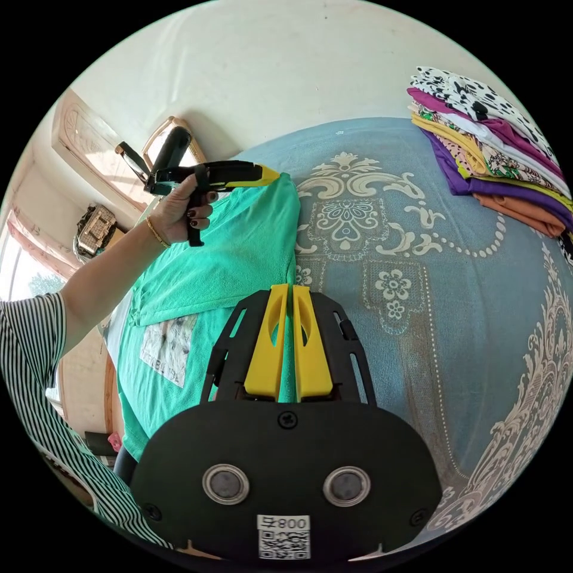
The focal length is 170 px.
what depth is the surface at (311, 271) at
about 0.196 metres
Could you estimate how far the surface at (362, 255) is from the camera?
about 0.175 metres
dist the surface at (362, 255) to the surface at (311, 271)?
about 0.063 metres
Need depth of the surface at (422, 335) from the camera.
about 0.118 metres
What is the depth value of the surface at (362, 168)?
about 0.229 metres
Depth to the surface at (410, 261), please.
about 0.148 metres
